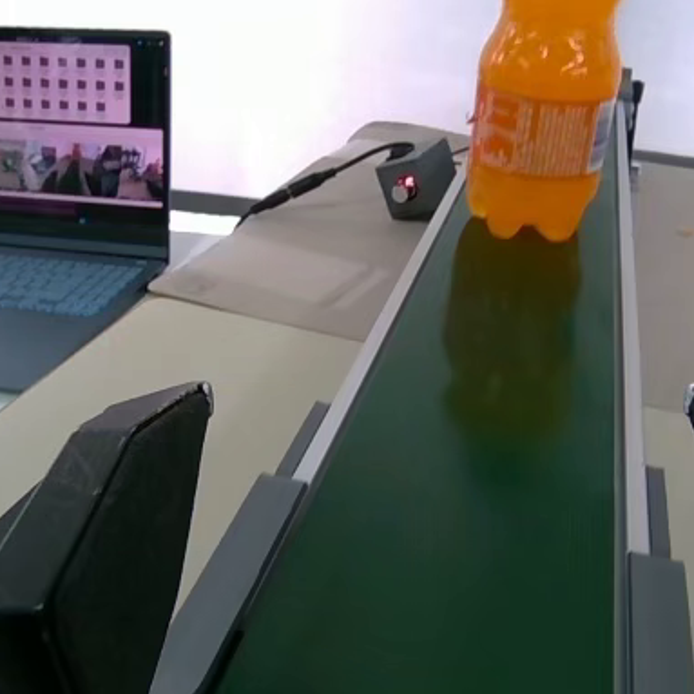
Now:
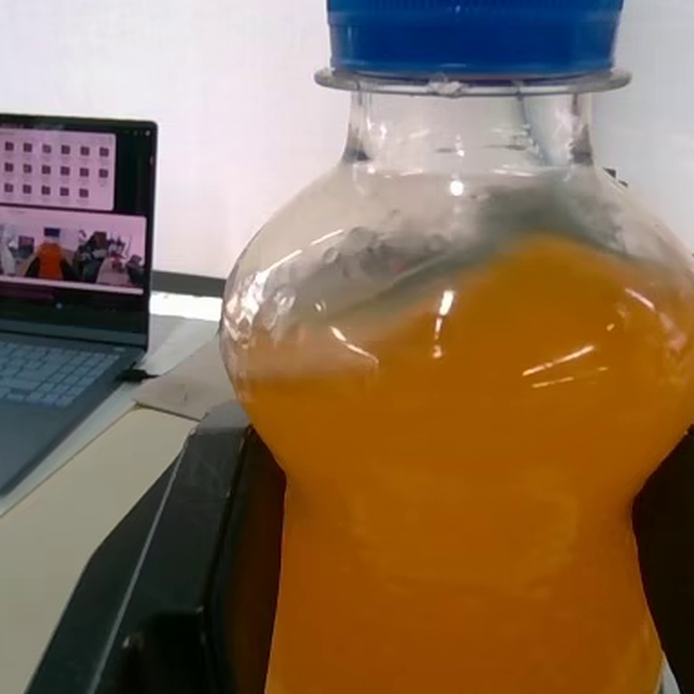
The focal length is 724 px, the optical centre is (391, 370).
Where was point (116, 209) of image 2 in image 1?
[133, 122]
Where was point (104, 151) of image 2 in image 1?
[119, 63]
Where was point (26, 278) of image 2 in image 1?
[48, 194]
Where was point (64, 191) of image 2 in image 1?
[81, 105]
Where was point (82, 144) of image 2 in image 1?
[97, 56]
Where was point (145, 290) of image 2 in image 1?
[165, 204]
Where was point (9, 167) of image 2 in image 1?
[27, 82]
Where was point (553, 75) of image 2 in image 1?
moved
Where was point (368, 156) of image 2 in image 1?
moved
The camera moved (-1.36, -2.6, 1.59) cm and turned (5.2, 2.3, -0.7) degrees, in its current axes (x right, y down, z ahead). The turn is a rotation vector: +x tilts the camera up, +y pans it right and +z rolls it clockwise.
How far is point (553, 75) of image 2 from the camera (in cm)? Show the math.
Match in image 1: it moved, so can't triangulate
Depth by eye ≈ 6.6 cm
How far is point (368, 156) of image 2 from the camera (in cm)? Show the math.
Match in image 1: it moved, so can't triangulate
Depth by eye ≈ 7.5 cm
